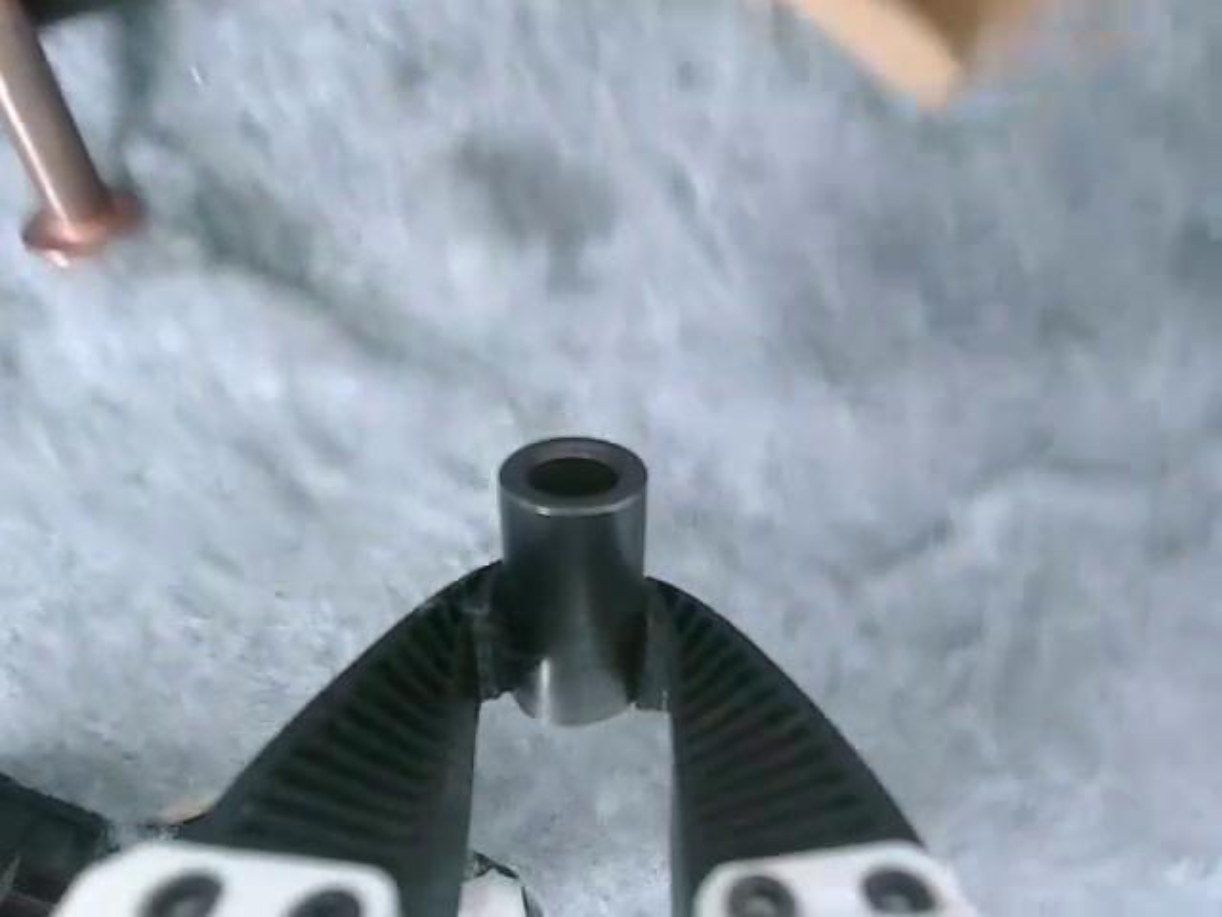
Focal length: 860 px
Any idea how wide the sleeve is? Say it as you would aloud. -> Two centimetres.
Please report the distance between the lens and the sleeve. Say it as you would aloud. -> Ten centimetres.
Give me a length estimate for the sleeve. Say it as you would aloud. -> Four centimetres.
